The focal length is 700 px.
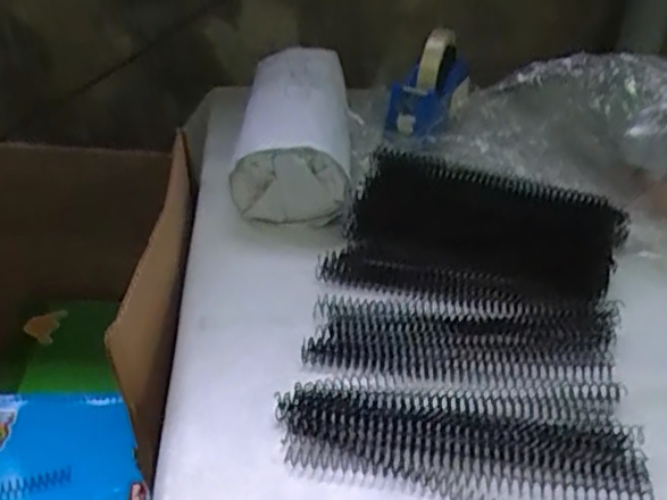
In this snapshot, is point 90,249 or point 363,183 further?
point 90,249

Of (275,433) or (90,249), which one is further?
(90,249)

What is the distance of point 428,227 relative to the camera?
24.62 inches

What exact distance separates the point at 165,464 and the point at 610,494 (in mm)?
271

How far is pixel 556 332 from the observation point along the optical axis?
53.6cm

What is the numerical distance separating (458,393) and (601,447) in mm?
94

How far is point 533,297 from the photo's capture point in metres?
0.560

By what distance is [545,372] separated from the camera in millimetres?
502

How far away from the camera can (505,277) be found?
576 millimetres

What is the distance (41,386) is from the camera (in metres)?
0.692

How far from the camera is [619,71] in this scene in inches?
24.68

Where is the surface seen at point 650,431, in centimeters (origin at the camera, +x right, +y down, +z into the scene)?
(20.6, 11.8, 46.0)

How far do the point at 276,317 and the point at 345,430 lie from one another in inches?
4.82

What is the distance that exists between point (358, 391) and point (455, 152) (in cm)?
30.7

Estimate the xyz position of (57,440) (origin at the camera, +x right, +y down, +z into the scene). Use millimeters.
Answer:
(-252, 174, 626)

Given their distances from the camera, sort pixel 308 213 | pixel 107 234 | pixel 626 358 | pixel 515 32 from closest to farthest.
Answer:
pixel 626 358 → pixel 308 213 → pixel 107 234 → pixel 515 32

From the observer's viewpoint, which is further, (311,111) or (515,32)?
(515,32)

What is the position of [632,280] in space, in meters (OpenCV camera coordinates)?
(0.248, 0.025, 0.588)

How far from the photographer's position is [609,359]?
0.515 m

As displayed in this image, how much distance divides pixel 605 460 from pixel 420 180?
316mm

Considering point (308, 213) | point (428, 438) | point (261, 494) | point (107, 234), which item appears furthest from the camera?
point (107, 234)

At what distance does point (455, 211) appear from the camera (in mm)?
636

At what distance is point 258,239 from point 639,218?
0.362 metres
